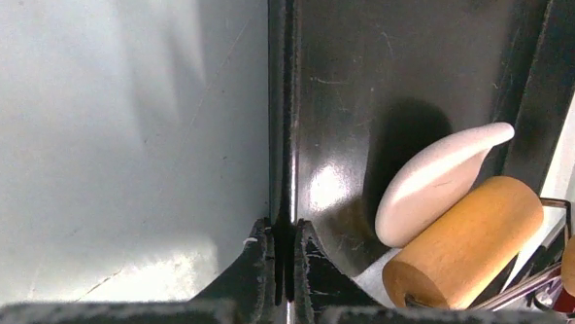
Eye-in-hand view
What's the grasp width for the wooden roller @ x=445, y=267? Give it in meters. 0.039 metres
